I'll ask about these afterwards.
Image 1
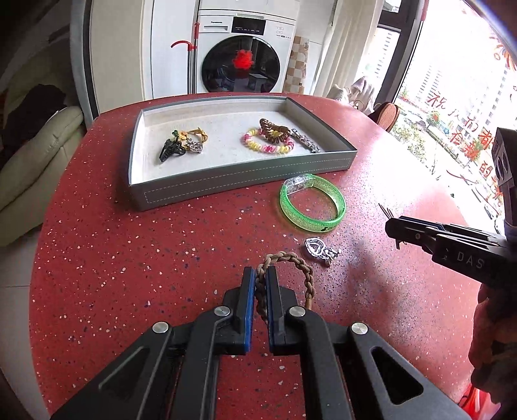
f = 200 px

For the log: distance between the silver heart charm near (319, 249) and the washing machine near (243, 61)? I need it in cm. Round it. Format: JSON {"result_cm": 125}
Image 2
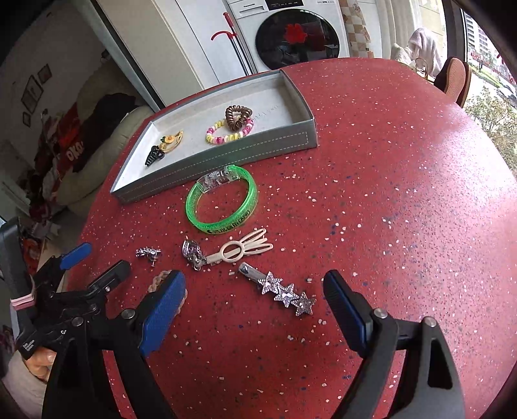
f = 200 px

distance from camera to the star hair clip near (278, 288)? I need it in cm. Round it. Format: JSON {"result_cm": 13}
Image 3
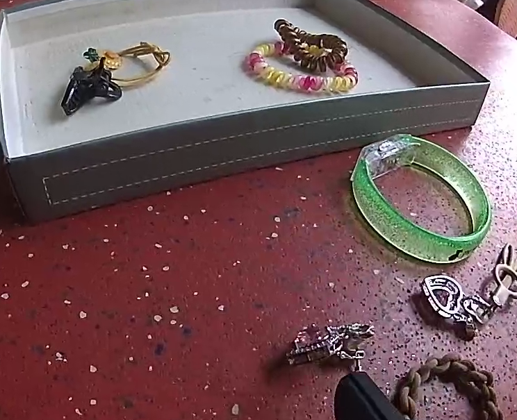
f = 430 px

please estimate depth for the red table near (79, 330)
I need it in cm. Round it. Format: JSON {"result_cm": 14}
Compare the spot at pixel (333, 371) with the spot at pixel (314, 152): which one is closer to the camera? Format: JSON {"result": "spot at pixel (333, 371)"}
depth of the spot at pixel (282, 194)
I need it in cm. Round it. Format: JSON {"result_cm": 20}
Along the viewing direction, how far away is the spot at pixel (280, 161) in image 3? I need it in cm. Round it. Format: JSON {"result_cm": 21}
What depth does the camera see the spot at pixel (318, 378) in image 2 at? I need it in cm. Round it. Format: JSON {"result_cm": 10}
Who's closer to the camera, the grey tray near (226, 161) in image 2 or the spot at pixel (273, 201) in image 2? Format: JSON {"result": "spot at pixel (273, 201) in image 2"}
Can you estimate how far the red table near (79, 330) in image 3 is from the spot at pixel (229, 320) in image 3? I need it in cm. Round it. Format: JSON {"result_cm": 5}
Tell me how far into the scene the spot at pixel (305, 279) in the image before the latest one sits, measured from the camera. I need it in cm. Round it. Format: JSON {"result_cm": 14}
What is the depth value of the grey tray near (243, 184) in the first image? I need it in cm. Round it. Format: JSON {"result_cm": 21}
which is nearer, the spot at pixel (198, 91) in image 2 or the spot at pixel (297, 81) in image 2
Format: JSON {"result": "spot at pixel (297, 81) in image 2"}
